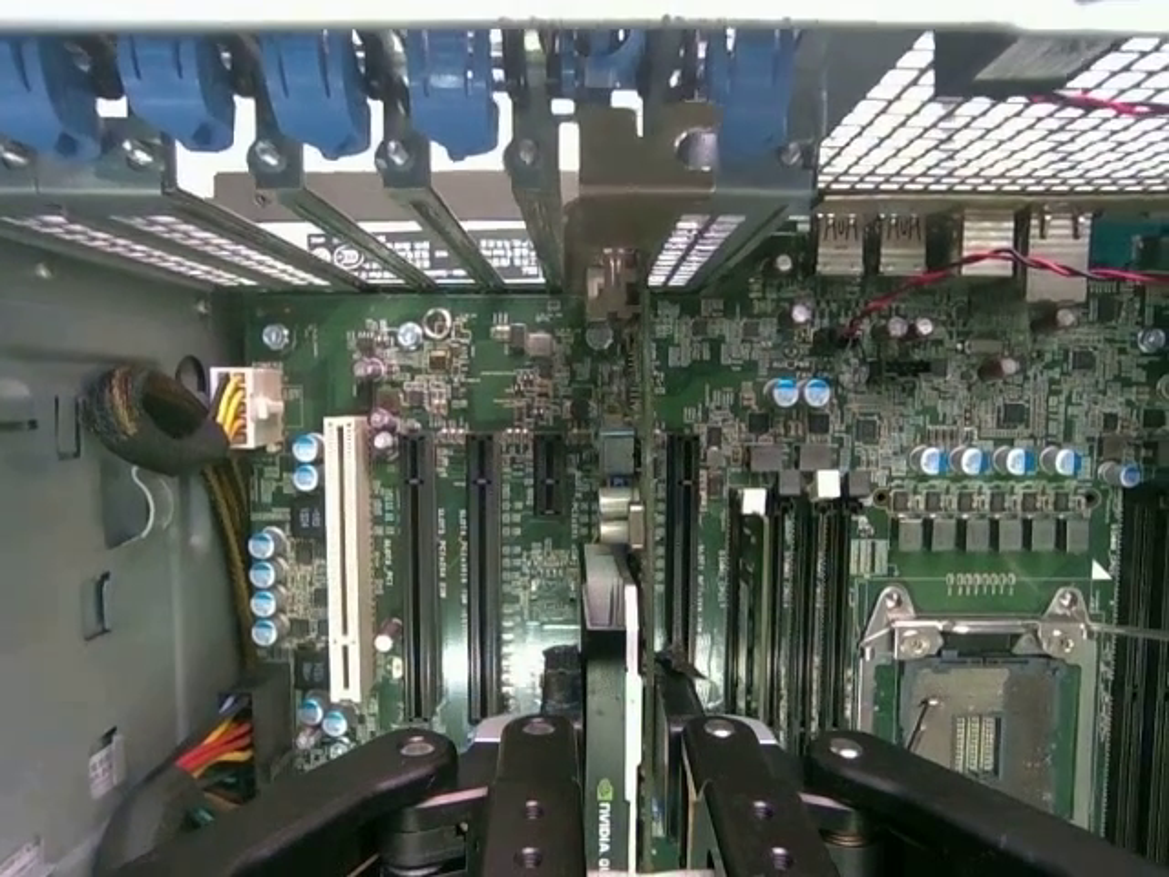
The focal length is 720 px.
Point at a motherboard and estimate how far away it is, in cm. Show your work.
Position in the image: (866, 525)
Opposite edges: (255, 489), (1120, 557)
Size in the image = sqrt((1120 - 255)**2 + (557 - 489)**2) = 868 px
Real size ~ 27.3 cm
Depth = focal length * real size / size in the image = 720 * 27.3 / 868 = 22.6 cm
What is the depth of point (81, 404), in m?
0.162
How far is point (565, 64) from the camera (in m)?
0.103
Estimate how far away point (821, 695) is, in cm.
22.7
